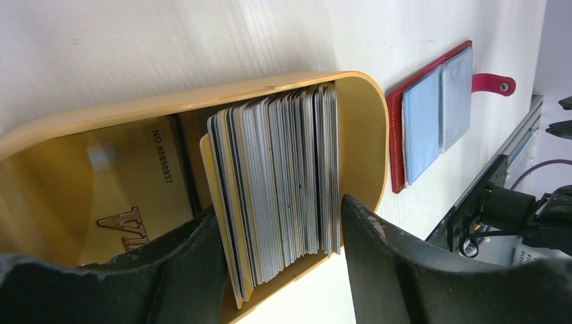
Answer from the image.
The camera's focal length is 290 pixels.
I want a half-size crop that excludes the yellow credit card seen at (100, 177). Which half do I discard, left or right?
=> left
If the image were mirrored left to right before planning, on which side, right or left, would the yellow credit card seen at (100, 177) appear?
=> right
